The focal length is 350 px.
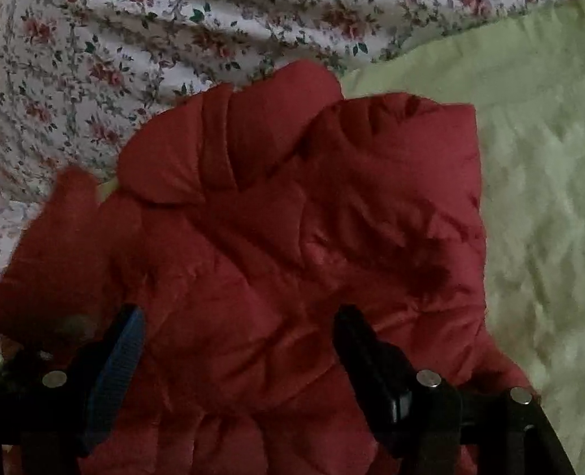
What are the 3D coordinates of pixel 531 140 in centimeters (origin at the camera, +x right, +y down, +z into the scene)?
(18.9, -7.0, 21.6)

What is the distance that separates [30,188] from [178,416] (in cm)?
55.0

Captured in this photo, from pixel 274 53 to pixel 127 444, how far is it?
15.83 inches

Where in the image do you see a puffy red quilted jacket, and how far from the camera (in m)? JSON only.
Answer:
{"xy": [285, 260], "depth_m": 0.228}

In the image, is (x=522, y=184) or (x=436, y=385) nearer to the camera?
(x=436, y=385)

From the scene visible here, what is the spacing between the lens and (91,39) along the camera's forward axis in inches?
12.04

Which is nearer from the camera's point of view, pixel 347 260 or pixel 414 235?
pixel 414 235

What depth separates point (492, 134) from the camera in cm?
23.6

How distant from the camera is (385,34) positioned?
1.026 ft

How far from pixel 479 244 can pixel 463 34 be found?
247 mm

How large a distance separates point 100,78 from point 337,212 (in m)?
0.35

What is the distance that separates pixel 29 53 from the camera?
0.30 m

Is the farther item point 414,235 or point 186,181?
point 186,181

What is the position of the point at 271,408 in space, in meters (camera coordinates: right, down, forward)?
(-0.009, 0.097, 0.181)

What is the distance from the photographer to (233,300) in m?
0.23

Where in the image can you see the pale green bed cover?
(579, 226)

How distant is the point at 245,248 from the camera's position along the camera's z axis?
24.4 centimetres

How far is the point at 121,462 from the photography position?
212mm

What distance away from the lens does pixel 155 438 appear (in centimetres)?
22.1
